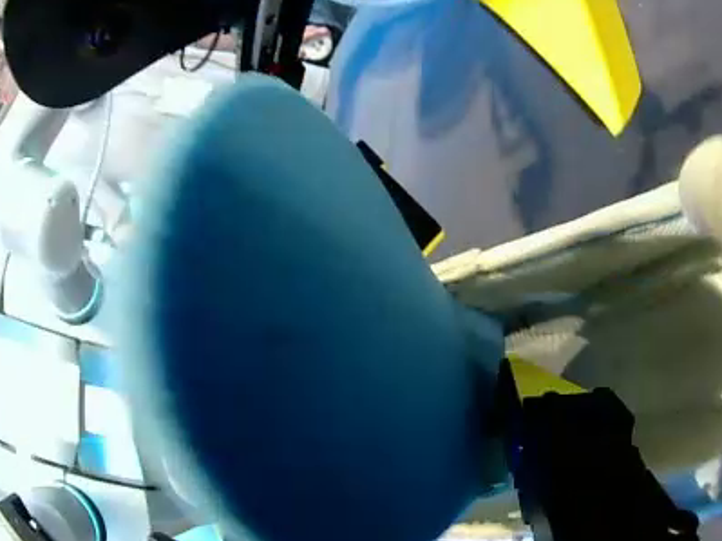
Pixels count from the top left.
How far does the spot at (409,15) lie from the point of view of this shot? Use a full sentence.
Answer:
The camera is separated from the spot at (409,15) by 41.2 centimeters.
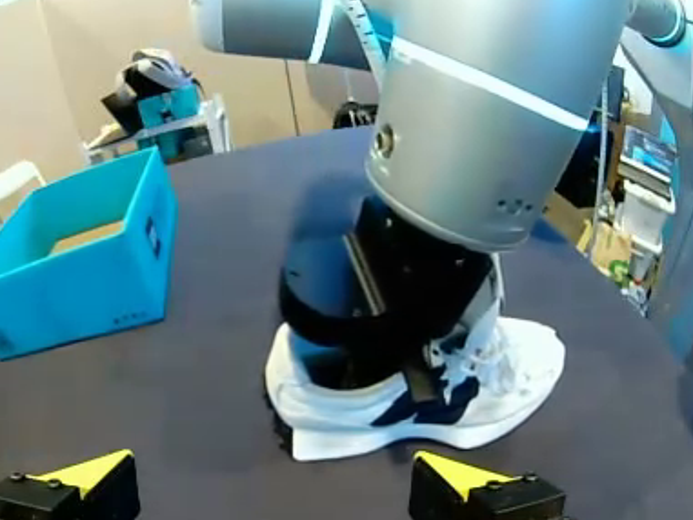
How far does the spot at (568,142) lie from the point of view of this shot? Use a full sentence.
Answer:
The camera is separated from the spot at (568,142) by 13.9 centimeters.
